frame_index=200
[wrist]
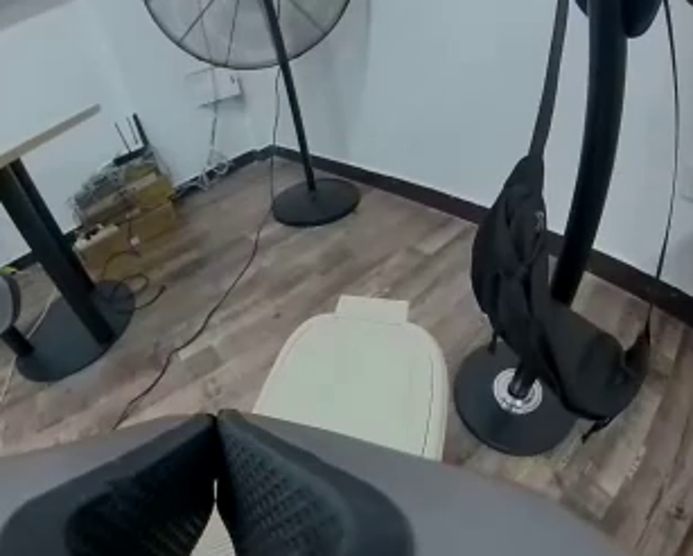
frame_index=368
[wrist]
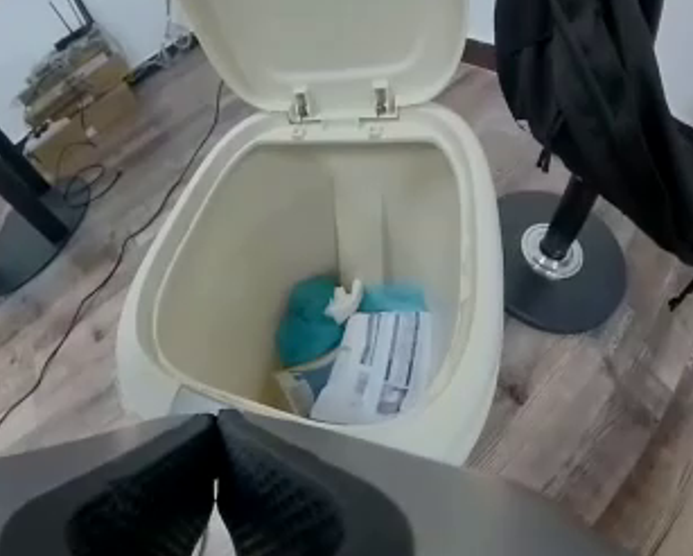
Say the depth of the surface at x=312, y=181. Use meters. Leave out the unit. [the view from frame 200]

1.592

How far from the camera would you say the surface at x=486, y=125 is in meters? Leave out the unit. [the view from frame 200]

1.133

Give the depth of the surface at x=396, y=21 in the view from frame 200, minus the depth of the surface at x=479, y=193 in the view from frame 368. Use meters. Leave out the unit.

0.895

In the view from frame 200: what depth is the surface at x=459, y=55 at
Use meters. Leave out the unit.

1.043

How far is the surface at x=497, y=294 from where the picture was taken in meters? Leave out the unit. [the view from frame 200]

0.546

